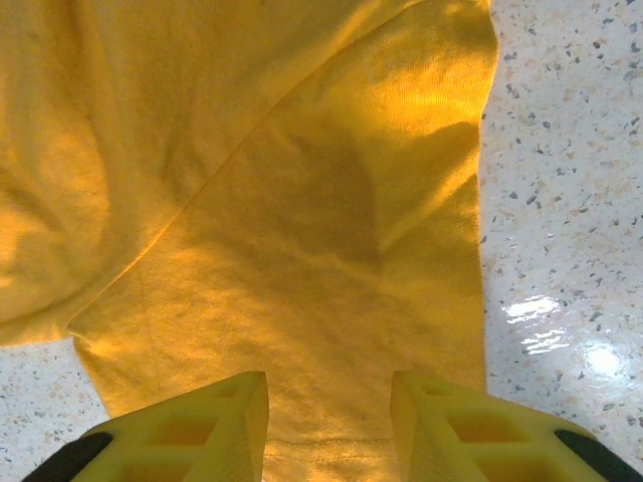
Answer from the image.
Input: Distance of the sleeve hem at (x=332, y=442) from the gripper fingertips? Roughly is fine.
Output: That's about 3 in.
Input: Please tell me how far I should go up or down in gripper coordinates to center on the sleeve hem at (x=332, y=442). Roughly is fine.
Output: You'd move 3 in down.
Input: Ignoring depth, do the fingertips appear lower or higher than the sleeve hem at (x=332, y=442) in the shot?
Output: The fingertips are higher in the shot.
